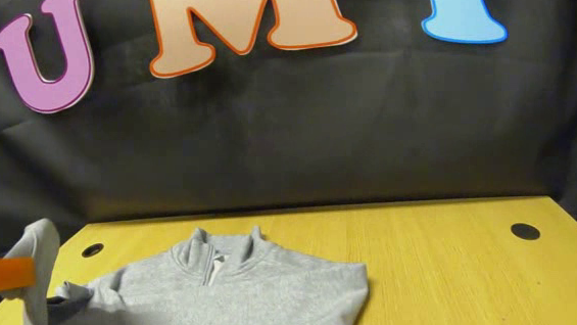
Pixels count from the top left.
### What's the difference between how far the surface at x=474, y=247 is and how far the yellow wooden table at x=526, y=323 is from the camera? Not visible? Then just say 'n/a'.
about 7.0 in

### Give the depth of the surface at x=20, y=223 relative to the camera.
about 23.7 in

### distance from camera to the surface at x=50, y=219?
about 24.4 in

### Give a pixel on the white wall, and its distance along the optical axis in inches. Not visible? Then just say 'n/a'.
n/a

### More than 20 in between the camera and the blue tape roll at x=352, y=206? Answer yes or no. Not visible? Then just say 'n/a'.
n/a

